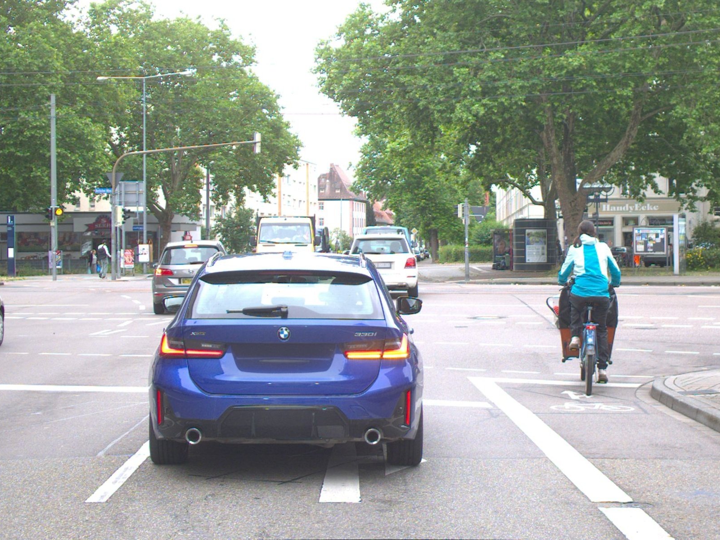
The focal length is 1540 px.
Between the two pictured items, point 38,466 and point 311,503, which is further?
point 38,466

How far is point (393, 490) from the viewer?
9569mm

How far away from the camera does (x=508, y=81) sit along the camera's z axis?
5930 centimetres

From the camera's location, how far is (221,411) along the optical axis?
30.4 feet

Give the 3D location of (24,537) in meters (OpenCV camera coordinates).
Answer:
(-1.73, 1.37, 7.98)

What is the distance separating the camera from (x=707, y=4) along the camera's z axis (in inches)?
2267

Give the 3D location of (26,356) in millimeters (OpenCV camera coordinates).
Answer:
(-4649, 1197, 21566)

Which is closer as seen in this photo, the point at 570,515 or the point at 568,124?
the point at 570,515

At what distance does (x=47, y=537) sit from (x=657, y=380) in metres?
11.5

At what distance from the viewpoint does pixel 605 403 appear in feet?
50.0

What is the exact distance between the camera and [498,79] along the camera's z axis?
5944 cm

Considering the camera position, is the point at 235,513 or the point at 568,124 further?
the point at 568,124

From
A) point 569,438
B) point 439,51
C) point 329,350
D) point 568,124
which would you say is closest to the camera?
point 329,350

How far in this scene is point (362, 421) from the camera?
9.27m

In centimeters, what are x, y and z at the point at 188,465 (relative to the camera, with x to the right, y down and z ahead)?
(-111, 127, 1004)

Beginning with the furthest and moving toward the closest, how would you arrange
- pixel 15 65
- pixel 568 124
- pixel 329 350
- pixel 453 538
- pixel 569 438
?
pixel 15 65 > pixel 568 124 > pixel 569 438 > pixel 329 350 > pixel 453 538

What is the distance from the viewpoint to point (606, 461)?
11040 mm

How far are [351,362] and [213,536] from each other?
5.72 feet

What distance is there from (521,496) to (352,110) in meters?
54.4

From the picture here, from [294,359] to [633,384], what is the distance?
882cm

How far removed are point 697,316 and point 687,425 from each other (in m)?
16.1

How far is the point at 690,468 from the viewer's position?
35.1 feet

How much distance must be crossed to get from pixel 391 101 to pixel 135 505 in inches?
2305
